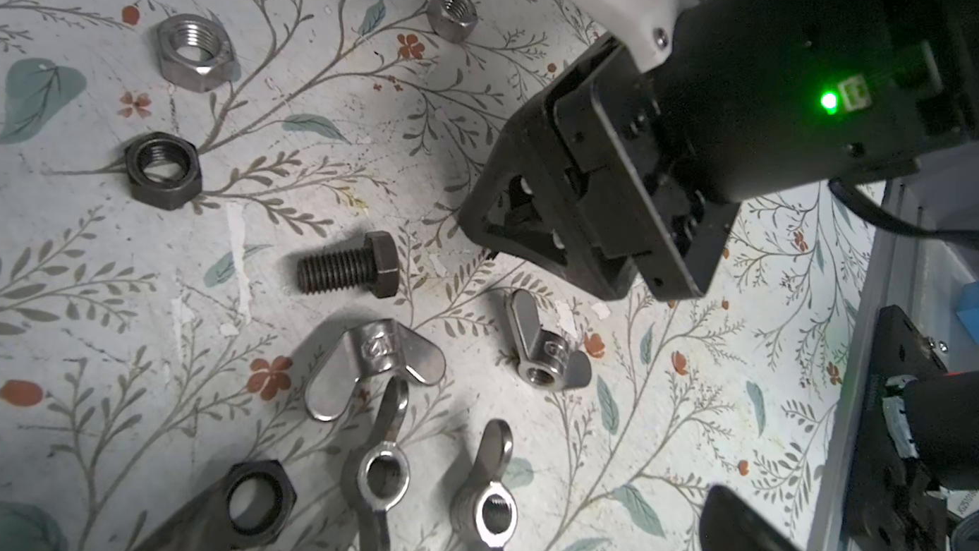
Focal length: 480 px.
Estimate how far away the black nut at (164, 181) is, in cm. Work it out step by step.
Actual size ≈ 2.5 cm
Opposite edges: (156, 132), (170, 210)
Apparent size = √((170 − 156)² + (210 − 132)²) = 79 px
Depth = focal length × actual size ÷ apparent size = 480 × 2.5 ÷ 79 = 15.2 cm
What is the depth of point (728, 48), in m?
0.121
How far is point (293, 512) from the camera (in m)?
0.146
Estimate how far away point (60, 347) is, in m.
0.135
